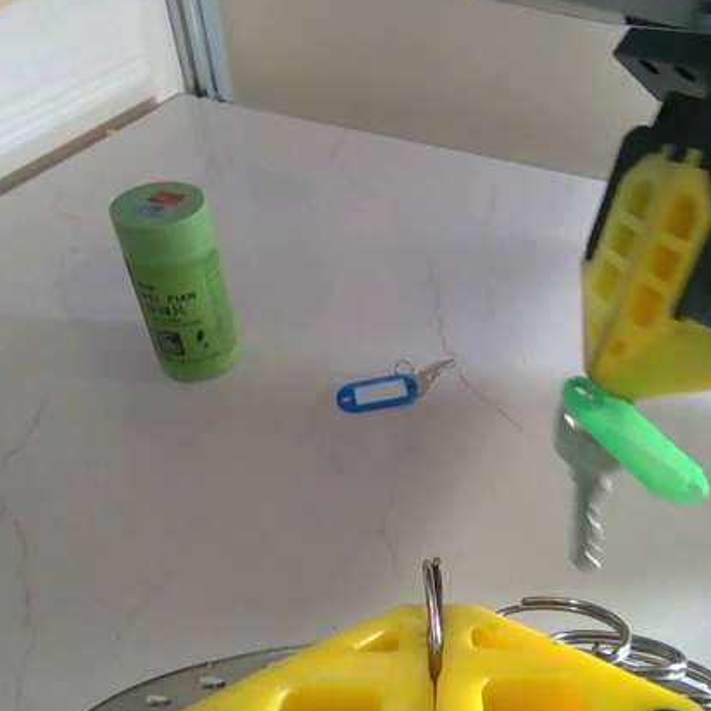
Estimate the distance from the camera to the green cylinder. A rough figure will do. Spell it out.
thirty-four centimetres
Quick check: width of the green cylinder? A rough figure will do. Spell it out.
five centimetres
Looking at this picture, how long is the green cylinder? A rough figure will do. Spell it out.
twelve centimetres
